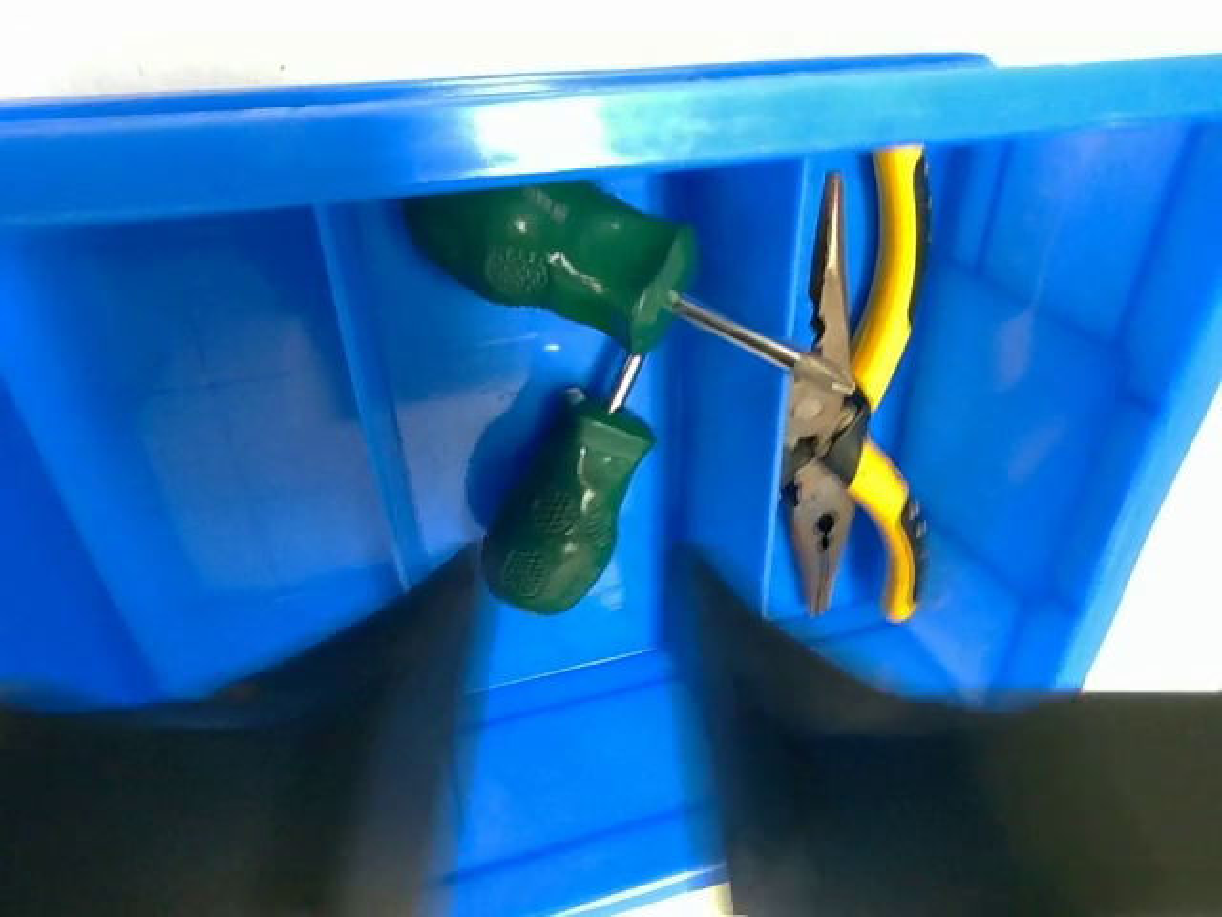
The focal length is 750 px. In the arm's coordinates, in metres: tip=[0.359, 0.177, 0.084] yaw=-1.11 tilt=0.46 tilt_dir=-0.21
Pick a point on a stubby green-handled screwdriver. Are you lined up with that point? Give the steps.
Stubby green-handled screwdriver: at (548, 543)
Spot straight below the gripper: (518, 413)
Gap right in the picture ≈ 0.001 m
Gap up in the picture ≈ -0.024 m
Picture right, in the arm's axes = (cos(yaw), sin(yaw)) = (cos(-1.11), sin(-1.11)) = (0.445, -0.896)
Picture up, in the arm's axes = (-sin(yaw), cos(yaw)) = (0.896, 0.445)
Move = gap right · picture right + gap up · picture up = 0.001 · (0.445, -0.896) + (-0.024) · (0.896, 0.445) = (-0.021, -0.012) m
Goal = tip + move = (0.359, 0.177) + (-0.021, -0.012) = (0.338, 0.165) m
Length of the move = √((-0.021)² + (-0.012)²) = 0.024 m
Lined up (within 0.02 m)? 0.024 ≥ 0.02, so no
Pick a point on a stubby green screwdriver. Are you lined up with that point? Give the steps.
Stubby green screwdriver: at (566, 249)
Spot straight below the gripper: (518, 413)
Gap right in the picture ≈ 0.007 m
Gap up in the picture ≈ 0.051 m
Picture right, in the arm's axes = (cos(yaw), sin(yaw)) = (cos(-1.11), sin(-1.11)) = (0.445, -0.896)
Picture up, in the arm's axes = (-sin(yaw), cos(yaw)) = (0.896, 0.445)
Move = gap right · picture right + gap up · picture up = 0.007 · (0.445, -0.896) + 0.051 · (0.896, 0.445) = (0.049, 0.016) m
Goal = tip + move = (0.359, 0.177) + (0.049, 0.016) = (0.408, 0.193) m
Length of the move = √(0.049² + 0.016²) = 0.052 m
Lined up (within 0.02 m)? 0.052 ≥ 0.02, so no
